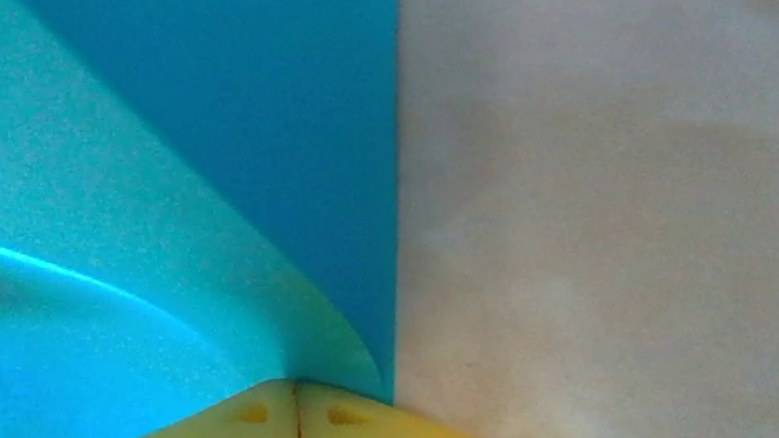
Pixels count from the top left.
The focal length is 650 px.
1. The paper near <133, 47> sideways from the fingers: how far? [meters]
0.02 m to the left
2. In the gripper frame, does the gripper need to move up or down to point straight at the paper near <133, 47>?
up
